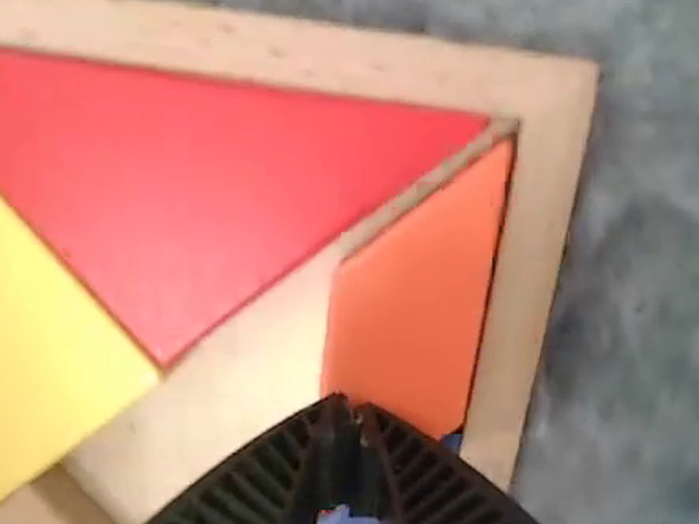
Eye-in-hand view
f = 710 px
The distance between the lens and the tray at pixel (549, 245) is 4.4 inches.
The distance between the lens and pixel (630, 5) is 4.3 inches.
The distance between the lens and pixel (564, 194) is 4.3 inches.
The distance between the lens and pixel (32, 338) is 5.0 inches.
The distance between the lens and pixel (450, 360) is 4.6 inches.
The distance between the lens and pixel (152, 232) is 4.6 inches.
